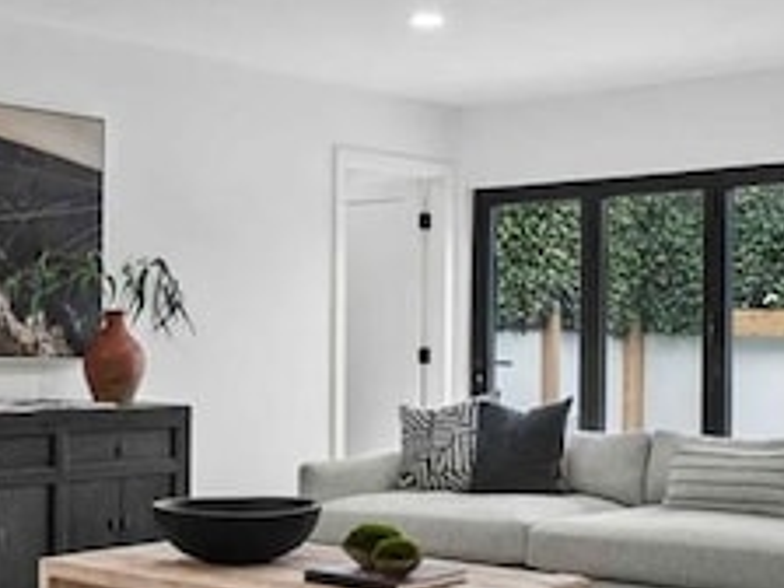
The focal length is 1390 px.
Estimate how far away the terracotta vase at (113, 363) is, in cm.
548.8
